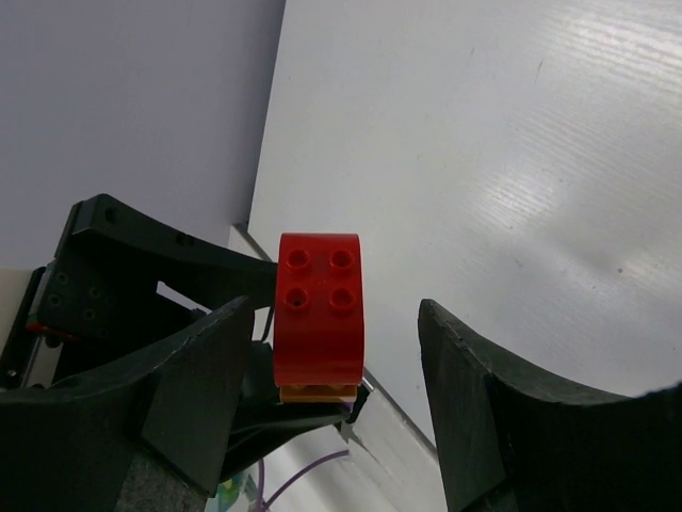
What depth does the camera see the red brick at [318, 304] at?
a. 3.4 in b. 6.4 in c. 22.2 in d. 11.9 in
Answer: b
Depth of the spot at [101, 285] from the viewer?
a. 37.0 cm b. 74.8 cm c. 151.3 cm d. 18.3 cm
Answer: d
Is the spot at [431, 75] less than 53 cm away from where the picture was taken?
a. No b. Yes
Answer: b
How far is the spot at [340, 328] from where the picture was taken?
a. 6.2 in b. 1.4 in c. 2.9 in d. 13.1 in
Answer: a
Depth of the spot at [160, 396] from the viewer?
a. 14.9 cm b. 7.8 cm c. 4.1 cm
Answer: b
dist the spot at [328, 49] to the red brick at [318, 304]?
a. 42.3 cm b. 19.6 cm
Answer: a
